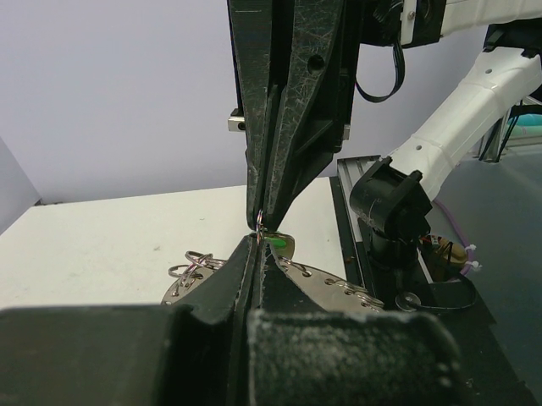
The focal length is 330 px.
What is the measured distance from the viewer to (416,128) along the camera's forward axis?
0.679m

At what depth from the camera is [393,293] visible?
428 mm

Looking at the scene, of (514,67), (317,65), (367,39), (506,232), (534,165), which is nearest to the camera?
(317,65)

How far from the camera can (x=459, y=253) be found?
0.476 m

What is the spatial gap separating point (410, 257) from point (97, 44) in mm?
648

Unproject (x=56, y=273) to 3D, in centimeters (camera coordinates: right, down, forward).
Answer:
(-36.9, 11.6, 57.2)

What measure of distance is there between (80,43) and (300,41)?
62.7cm

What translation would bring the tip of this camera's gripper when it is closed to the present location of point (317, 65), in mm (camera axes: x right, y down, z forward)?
(28, -84, 7)

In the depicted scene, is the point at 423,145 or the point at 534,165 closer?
the point at 423,145

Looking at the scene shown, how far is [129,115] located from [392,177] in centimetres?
54.8

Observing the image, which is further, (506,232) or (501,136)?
(501,136)

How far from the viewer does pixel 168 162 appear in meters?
0.750

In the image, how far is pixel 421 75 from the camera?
61.8 centimetres

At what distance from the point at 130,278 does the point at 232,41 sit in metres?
0.467

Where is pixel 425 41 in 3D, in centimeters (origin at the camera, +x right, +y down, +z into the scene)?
(12.6, -13.3, 26.5)

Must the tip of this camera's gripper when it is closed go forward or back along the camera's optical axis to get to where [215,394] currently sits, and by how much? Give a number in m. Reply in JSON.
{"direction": "back", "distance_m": 0.091}

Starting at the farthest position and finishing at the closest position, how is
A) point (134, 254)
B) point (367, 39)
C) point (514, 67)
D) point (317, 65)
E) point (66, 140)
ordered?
1. point (66, 140)
2. point (134, 254)
3. point (514, 67)
4. point (367, 39)
5. point (317, 65)

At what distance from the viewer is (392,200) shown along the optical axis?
374mm

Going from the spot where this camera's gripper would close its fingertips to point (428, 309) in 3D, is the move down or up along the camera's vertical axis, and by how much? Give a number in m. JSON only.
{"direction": "down", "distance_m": 0.107}

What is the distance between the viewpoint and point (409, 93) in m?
0.639

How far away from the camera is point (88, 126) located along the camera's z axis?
2.316 feet

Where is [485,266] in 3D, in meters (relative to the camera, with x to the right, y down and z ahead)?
(0.299, 0.082, 0.455)

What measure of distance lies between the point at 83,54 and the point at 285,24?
2.020ft

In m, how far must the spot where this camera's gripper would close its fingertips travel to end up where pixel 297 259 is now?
0.377

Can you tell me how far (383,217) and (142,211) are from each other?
0.502m

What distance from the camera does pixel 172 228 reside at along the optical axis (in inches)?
24.73

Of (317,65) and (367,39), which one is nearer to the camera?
(317,65)
